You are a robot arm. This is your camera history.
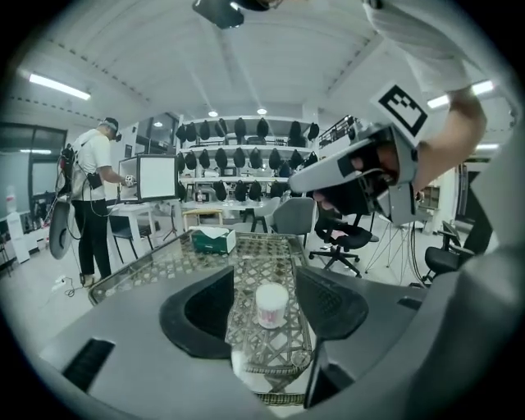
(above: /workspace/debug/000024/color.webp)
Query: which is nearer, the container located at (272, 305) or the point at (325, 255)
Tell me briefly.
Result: Pretty sure it's the container located at (272, 305).
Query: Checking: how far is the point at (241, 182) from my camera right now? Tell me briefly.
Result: It's roughly 1.55m from the lens.
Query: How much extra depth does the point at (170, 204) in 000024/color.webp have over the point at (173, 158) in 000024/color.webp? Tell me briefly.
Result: The gap is 0.23m.
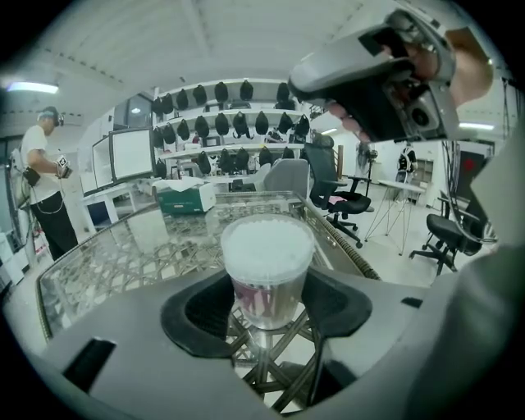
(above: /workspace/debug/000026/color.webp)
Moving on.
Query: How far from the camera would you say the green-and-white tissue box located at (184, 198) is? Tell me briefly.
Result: 0.31m, roughly.
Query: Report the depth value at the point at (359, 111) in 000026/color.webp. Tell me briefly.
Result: Around 0.08m.
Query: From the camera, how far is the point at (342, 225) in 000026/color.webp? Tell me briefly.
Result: Somewhere near 1.25m.
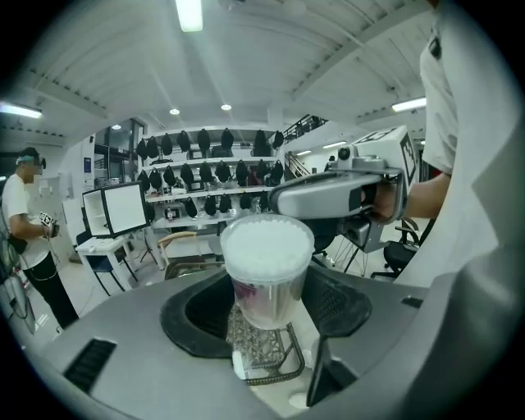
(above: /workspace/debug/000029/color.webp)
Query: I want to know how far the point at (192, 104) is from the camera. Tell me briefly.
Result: I'd say 1.74m.
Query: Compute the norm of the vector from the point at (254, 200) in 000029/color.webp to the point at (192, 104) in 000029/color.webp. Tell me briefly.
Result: I get 2.24m.
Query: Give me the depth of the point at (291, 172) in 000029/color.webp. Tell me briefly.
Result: About 6.62m.
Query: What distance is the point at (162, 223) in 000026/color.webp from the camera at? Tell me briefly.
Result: Somewhere near 0.30m.
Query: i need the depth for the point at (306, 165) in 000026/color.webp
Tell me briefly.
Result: Roughly 1.02m.
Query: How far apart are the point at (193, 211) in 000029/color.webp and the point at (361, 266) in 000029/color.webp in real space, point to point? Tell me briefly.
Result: Around 2.39m.
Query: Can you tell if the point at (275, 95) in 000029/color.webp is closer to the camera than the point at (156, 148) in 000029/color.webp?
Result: Nope
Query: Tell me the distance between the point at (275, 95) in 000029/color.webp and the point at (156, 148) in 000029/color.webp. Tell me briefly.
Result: ~2.18m
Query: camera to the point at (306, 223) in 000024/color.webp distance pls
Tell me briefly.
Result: I'd estimate 1.25m.
